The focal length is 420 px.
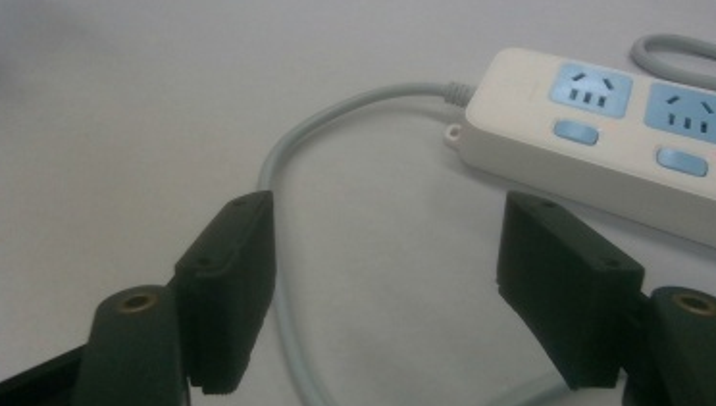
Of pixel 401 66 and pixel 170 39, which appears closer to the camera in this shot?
pixel 401 66

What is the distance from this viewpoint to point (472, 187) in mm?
210

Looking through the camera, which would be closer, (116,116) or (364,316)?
(364,316)

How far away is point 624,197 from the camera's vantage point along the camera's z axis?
0.601 ft

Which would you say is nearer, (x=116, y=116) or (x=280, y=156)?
(x=280, y=156)

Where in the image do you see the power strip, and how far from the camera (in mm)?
(616, 143), 183 mm

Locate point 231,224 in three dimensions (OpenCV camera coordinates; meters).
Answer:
(-0.025, 0.004, 0.083)

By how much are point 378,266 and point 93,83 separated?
23.8 cm

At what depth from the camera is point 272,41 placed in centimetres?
29.6

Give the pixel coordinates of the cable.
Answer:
[289, 329]

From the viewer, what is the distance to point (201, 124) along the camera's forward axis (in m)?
0.25

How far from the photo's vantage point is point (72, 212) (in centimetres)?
21.5

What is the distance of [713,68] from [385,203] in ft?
0.72

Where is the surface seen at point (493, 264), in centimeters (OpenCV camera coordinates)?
(5.9, 2.7, 18.5)

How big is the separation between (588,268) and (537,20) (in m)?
0.27

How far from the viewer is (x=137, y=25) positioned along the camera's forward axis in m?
0.32

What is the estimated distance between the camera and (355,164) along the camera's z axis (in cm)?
22.3

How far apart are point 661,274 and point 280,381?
0.535 feet

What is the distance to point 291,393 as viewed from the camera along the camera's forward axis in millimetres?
158
